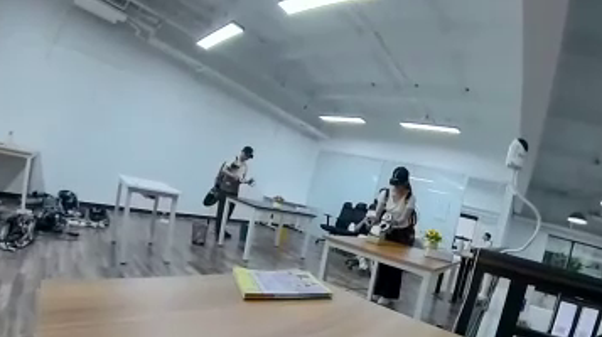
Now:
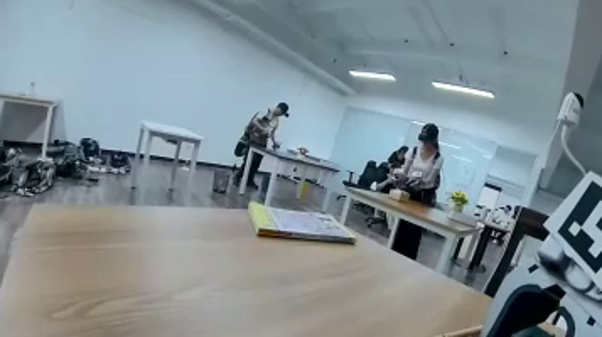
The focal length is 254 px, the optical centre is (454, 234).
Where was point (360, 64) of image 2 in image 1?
[330, 109]
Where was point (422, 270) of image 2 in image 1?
[398, 317]
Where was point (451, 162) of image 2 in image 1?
[425, 197]
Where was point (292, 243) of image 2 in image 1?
[276, 304]
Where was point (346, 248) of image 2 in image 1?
[325, 303]
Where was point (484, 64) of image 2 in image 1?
[449, 102]
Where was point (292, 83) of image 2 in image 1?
[264, 130]
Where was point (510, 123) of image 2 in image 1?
[478, 155]
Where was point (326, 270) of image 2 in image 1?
[306, 327]
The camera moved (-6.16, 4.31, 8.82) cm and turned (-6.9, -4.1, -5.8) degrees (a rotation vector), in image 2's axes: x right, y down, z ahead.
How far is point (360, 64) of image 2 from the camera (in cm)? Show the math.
Match in image 1: (330, 109)
Lens distortion: too large to triangulate
Estimated depth ~ 535.9 cm
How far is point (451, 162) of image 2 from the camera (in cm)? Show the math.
Match in image 1: (425, 197)
Lens distortion: small
Corrected for the turn = (425, 197) rotated by (6.9, 4.1, 5.8) degrees = (448, 163)
Disparity in x = 448 - 451 = -3 px, too small to triangulate
Estimated depth ~ 550.0 cm
